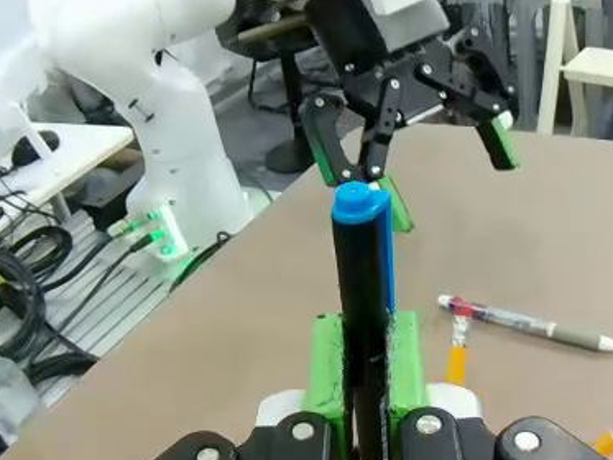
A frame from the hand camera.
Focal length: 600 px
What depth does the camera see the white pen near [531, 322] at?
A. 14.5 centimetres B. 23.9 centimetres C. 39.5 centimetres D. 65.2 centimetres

C.

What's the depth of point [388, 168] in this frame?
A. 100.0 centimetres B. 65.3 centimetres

B.

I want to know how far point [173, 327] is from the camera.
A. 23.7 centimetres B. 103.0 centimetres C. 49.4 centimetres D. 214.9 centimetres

C.

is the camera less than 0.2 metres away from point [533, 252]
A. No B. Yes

A.

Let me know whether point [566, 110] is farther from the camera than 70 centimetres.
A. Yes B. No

A.

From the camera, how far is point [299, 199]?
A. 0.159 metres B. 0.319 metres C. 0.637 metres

C.

